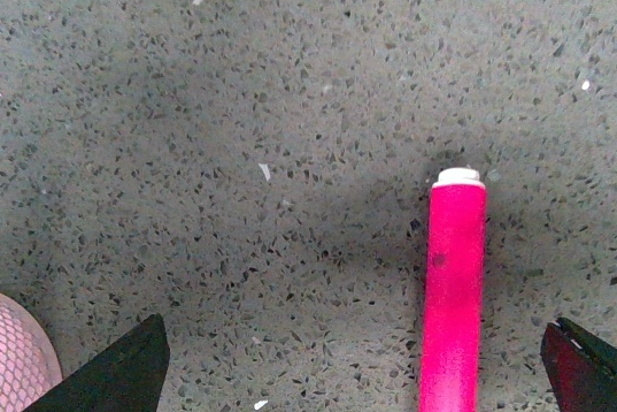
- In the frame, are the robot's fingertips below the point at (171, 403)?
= no
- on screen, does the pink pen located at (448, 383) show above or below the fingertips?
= below
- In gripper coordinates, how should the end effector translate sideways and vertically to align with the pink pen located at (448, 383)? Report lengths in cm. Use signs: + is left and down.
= -2.8, 2.3
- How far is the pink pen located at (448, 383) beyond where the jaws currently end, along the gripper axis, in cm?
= 0.5
